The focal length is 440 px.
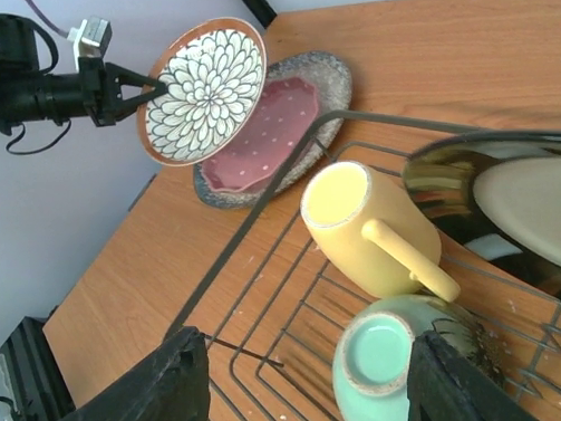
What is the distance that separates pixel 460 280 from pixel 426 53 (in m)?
0.301

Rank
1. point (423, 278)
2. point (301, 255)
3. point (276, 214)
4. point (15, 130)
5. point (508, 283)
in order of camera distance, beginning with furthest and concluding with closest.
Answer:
point (15, 130)
point (276, 214)
point (301, 255)
point (508, 283)
point (423, 278)

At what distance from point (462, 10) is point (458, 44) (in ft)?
0.200

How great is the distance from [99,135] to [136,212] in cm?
15.9

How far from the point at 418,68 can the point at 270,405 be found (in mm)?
403

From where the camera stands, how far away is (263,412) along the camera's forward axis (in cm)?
39.6

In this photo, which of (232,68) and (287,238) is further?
(232,68)

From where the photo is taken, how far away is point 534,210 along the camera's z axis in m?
0.209

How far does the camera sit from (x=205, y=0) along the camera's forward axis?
0.826 m

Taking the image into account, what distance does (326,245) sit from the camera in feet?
1.019

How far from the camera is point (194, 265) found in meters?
0.577

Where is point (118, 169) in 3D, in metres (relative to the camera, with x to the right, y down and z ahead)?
(-0.298, -0.077, 0.819)

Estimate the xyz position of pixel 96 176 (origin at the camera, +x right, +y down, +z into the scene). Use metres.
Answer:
(-0.331, -0.061, 0.802)

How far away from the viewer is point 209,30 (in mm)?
578

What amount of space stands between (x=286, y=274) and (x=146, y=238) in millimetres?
315

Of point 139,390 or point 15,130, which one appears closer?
point 139,390

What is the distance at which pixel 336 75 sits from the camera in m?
0.578

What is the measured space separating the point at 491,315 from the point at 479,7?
0.380 meters

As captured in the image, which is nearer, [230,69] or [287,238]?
[287,238]

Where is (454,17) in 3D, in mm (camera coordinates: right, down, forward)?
(215, -239, 520)

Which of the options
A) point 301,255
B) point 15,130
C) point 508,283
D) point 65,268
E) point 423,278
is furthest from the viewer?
point 65,268

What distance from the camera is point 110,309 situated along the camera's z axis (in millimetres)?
643

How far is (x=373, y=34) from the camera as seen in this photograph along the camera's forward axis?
60.7 centimetres
